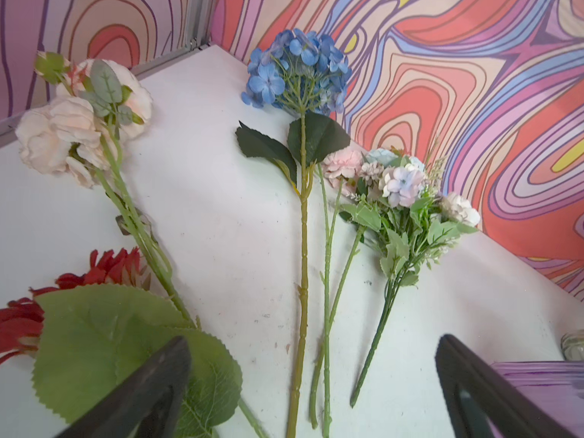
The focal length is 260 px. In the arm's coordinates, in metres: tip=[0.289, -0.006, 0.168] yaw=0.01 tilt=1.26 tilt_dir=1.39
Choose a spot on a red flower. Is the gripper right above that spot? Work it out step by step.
Red flower: pixel (13, 328)
Going straight down, the gripper lands at: (219, 402)
Error right in the image ~ -0.114 m
Error up in the image ~ 0.020 m
Image right, in the arm's axes = (cos(yaw), sin(yaw)) = (cos(0.01), sin(0.01)) = (1.000, 0.010)
Image up, in the arm's axes = (-sin(yaw), cos(yaw)) = (-0.010, 1.000)
Move = error right * image right + error up * image up = -0.114 * (1.000, 0.010) + 0.020 * (-0.010, 1.000) = (-0.114, 0.019) m
New position = tip + move = (0.289, -0.006) + (-0.114, 0.019) = (0.175, 0.013) m
Distance to move = sqrt((-0.114)**2 + 0.019**2) = 0.116 m
Lined up (within 0.02 m)? 0.116 >= 0.02, so no
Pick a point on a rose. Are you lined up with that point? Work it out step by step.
Rose: pixel (79, 132)
Going straight down, the gripper lands at: (219, 402)
Error right in the image ~ -0.158 m
Error up in the image ~ 0.162 m
Image right, in the arm's axes = (cos(yaw), sin(yaw)) = (cos(0.01), sin(0.01)) = (1.000, 0.010)
Image up, in the arm's axes = (-sin(yaw), cos(yaw)) = (-0.010, 1.000)
Move = error right * image right + error up * image up = -0.158 * (1.000, 0.010) + 0.162 * (-0.010, 1.000) = (-0.160, 0.160) m
New position = tip + move = (0.289, -0.006) + (-0.160, 0.160) = (0.129, 0.154) m
Distance to move = sqrt((-0.160)**2 + 0.160**2) = 0.226 m
Lined up (within 0.02 m)? 0.226 >= 0.02, so no
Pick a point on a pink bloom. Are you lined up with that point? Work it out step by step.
Pink bloom: pixel (342, 164)
Going straight down, the gripper lands at: (219, 402)
Error right in the image ~ 0.119 m
Error up in the image ~ 0.290 m
Image right, in the arm's axes = (cos(yaw), sin(yaw)) = (cos(0.01), sin(0.01)) = (1.000, 0.010)
Image up, in the arm's axes = (-sin(yaw), cos(yaw)) = (-0.010, 1.000)
Move = error right * image right + error up * image up = 0.119 * (1.000, 0.010) + 0.290 * (-0.010, 1.000) = (0.116, 0.291) m
New position = tip + move = (0.289, -0.006) + (0.116, 0.291) = (0.405, 0.285) m
Distance to move = sqrt(0.116**2 + 0.291**2) = 0.313 m
Lined up (within 0.02 m)? 0.313 >= 0.02, so no
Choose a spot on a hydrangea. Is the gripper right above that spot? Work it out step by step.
Hydrangea: pixel (299, 71)
Going straight down, the gripper lands at: (219, 402)
Error right in the image ~ 0.018 m
Error up in the image ~ 0.404 m
Image right, in the arm's axes = (cos(yaw), sin(yaw)) = (cos(0.01), sin(0.01)) = (1.000, 0.010)
Image up, in the arm's axes = (-sin(yaw), cos(yaw)) = (-0.010, 1.000)
Move = error right * image right + error up * image up = 0.018 * (1.000, 0.010) + 0.404 * (-0.010, 1.000) = (0.014, 0.404) m
New position = tip + move = (0.289, -0.006) + (0.014, 0.404) = (0.303, 0.398) m
Distance to move = sqrt(0.014**2 + 0.404**2) = 0.404 m
Lined up (within 0.02 m)? 0.404 >= 0.02, so no
